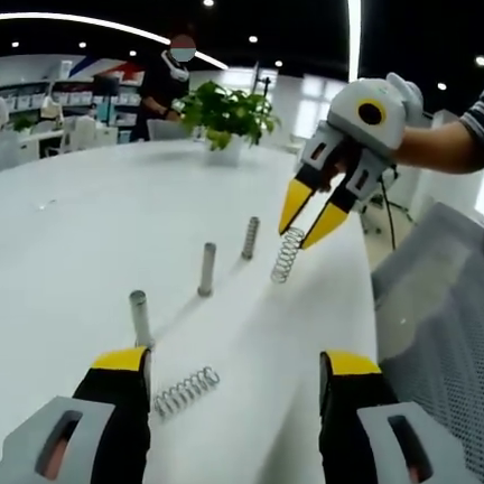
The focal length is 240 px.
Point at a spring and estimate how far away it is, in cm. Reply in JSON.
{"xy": [292, 238], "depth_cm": 19.6}
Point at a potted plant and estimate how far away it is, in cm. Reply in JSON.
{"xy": [235, 118], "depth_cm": 78.1}
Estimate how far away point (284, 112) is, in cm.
403.2
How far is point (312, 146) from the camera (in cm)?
21.0
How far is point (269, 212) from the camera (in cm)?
50.0
